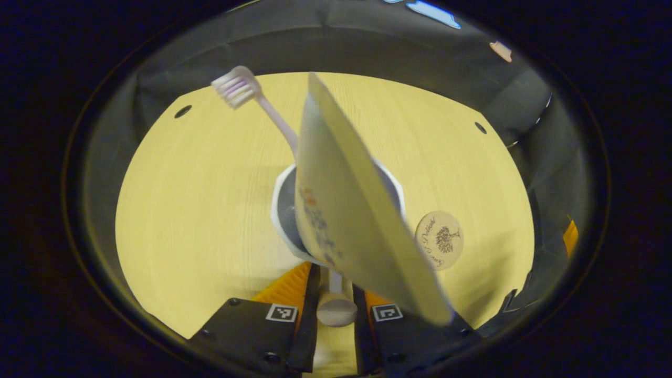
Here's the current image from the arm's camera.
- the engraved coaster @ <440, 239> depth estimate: 7.9 inches
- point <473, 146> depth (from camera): 11.6 inches
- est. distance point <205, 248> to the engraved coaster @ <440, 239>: 12.7 inches
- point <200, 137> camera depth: 8.6 inches
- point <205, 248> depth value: 6.2 inches
